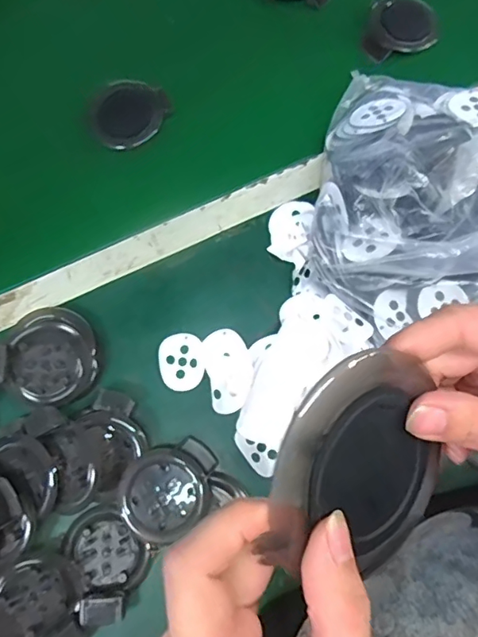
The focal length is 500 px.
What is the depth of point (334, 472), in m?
0.185
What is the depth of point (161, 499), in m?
0.508
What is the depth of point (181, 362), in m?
0.558
